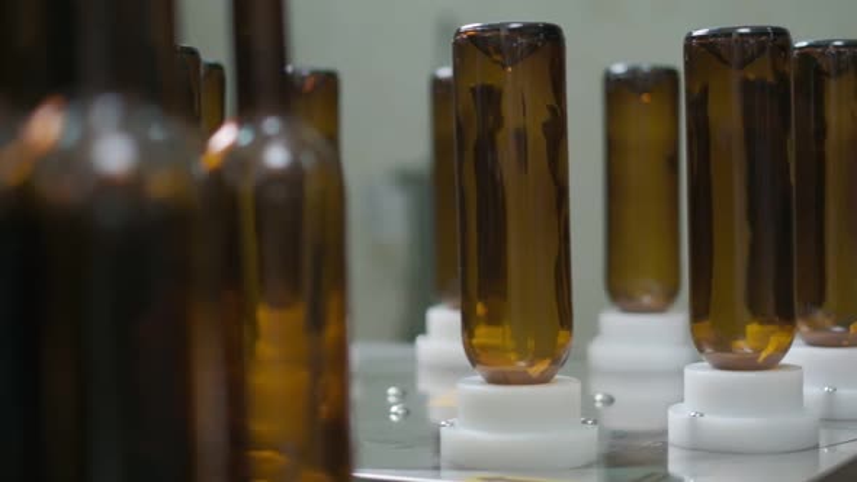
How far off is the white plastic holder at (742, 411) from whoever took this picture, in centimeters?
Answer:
154.5
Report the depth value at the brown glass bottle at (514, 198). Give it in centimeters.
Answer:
147.5
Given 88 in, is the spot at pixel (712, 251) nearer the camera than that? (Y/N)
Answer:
Y
